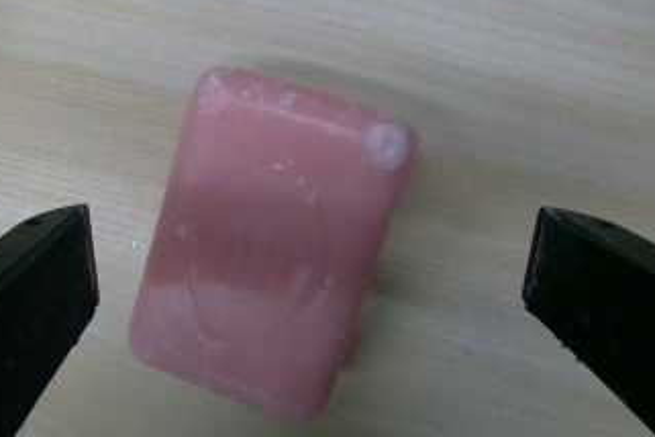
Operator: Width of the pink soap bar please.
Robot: 4.9 centimeters
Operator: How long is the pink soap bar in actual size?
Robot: 7.4 centimeters
